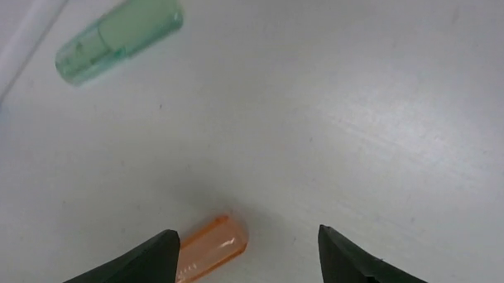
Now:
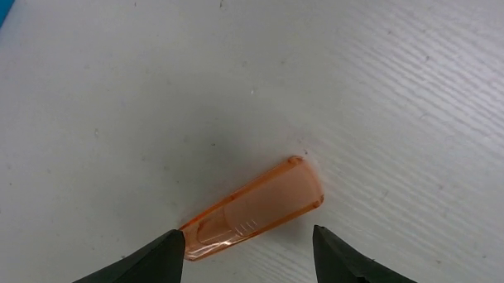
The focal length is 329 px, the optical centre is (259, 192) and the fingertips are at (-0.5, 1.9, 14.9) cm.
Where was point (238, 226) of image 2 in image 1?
[181, 272]
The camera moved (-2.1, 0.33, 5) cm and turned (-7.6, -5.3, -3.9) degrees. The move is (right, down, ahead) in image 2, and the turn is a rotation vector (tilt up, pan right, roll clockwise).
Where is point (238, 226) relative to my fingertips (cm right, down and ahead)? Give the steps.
In image 1: (181, 272)
Lens distortion: small
Corrected for the turn = (181, 272) rotated by (7.6, 5.3, 3.9) degrees = (210, 222)
Shift in x = 210 − 238 = -28 px
Pixels from centre = 210 − 259 = -49 px
Depth = (focal length × move right − pixels from centre × move ahead) ÷ shift = (329 × (-2.1) − (-49) × 5) ÷ (-28) = (-690.9 − (-245)) ÷ (-28) = -445.9 ÷ (-28) = 15.9 cm
Right of the camera = (x − centre x) × depth ÷ focal length = (238 − 259) × 15.9 ÷ 329 = -1.0 cm
Down from the camera = (y − centre y) × depth ÷ focal length = (226 − 192) × 15.9 ÷ 329 = 1.6 cm
Offset = (right, down, depth) − fingertips = (-1.0, 1.6, 15.9) − (-0.5, 1.9, 14.9) = (-0.5, -0.3, 1.0) cm
Is that point where the fingertips would close? maybe
